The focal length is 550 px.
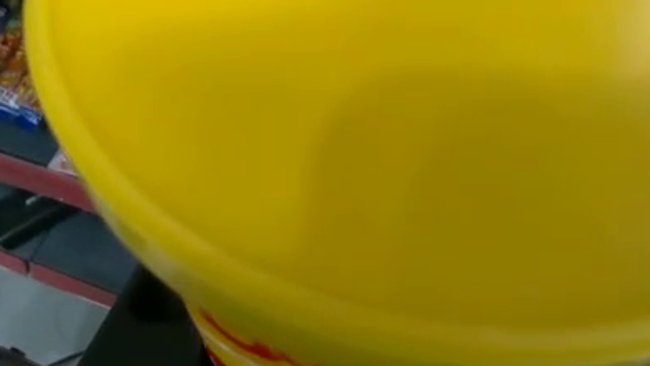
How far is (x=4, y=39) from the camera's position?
762 mm

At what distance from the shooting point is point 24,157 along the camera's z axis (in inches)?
27.62

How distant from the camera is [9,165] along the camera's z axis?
71.3cm

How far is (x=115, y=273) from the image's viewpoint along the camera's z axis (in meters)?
1.11

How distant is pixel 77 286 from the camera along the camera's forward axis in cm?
110.8

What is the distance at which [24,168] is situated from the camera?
0.71m
